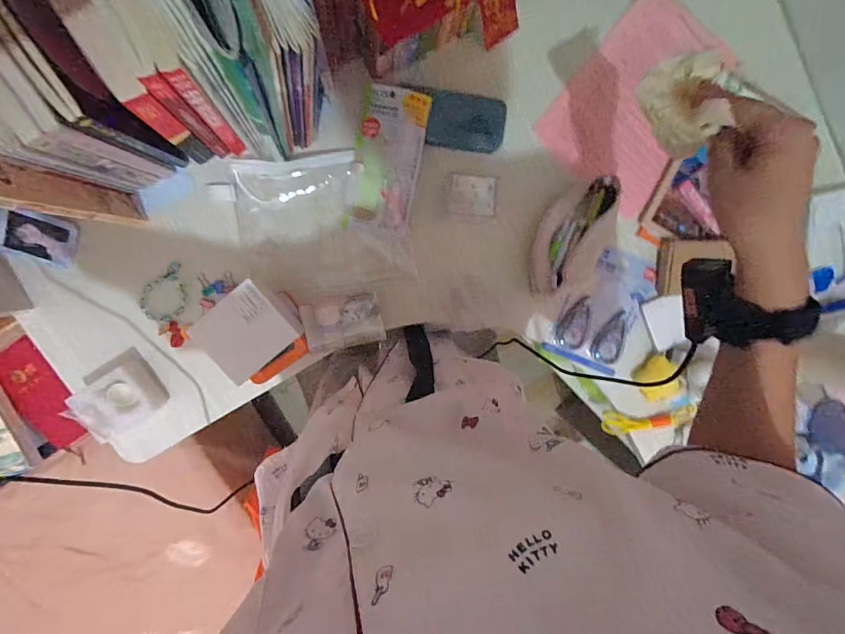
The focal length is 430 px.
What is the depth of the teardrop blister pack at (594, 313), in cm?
66.9
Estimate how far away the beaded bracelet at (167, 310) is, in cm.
61.7
